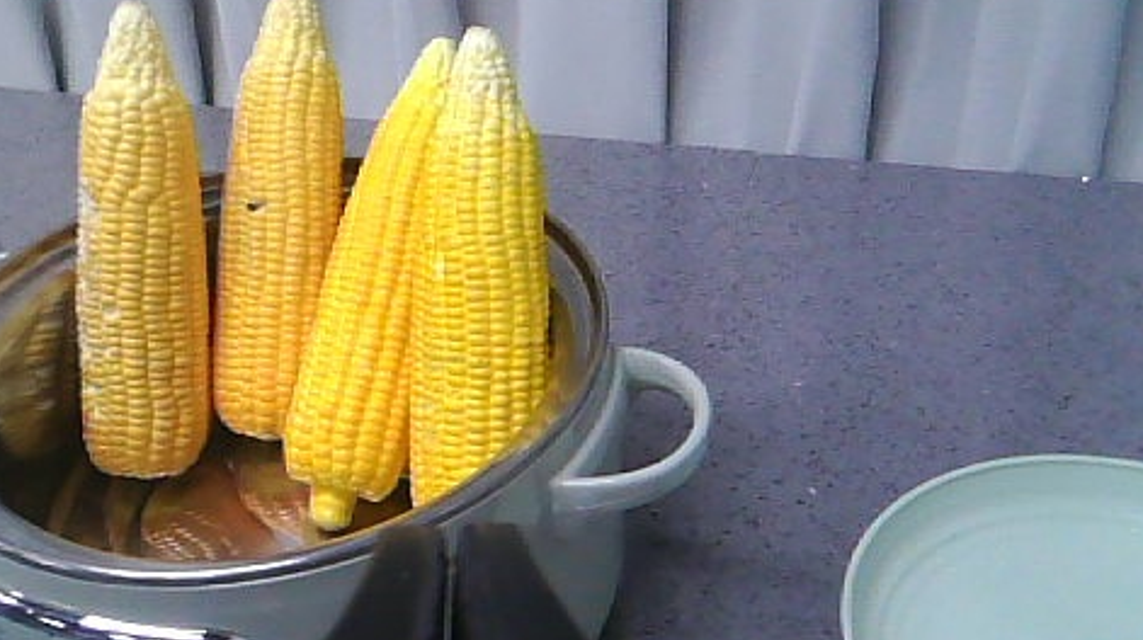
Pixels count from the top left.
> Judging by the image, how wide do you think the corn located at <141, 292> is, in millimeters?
44 mm
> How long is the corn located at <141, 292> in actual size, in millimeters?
175 mm
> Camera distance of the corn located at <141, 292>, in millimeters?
439 mm
